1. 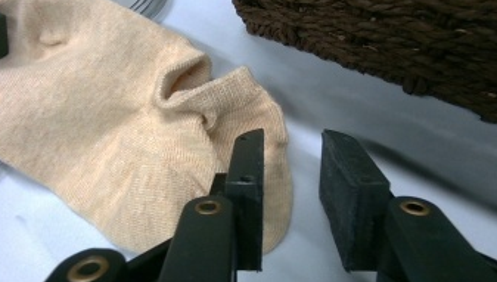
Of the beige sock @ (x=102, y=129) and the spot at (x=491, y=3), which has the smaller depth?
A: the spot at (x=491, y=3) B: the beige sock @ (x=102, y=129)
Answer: A
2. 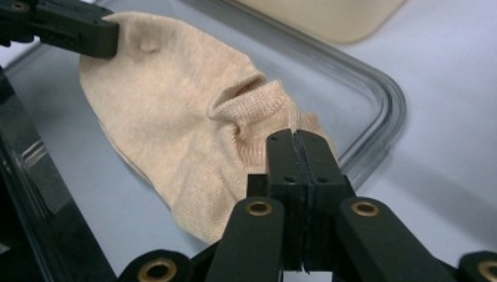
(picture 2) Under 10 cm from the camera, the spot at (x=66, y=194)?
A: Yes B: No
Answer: B
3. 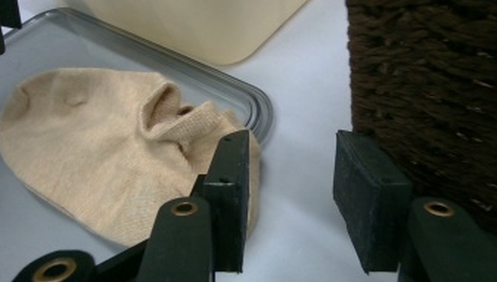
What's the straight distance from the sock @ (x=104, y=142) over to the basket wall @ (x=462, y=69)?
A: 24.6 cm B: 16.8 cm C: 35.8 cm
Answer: B
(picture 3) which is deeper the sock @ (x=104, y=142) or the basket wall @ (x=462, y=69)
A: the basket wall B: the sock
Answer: B
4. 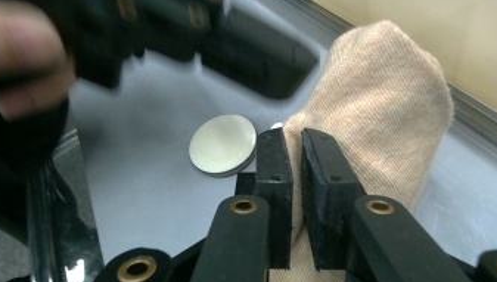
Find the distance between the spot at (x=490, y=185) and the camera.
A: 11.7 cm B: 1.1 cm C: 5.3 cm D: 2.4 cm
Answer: A
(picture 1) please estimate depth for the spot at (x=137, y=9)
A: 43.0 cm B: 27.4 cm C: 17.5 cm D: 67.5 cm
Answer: C
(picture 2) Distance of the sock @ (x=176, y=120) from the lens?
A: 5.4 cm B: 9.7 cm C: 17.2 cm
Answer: C
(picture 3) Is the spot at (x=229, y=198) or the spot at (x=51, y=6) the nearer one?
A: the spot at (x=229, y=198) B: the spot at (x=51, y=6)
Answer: A
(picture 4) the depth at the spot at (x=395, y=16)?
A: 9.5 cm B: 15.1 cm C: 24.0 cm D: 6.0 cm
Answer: B
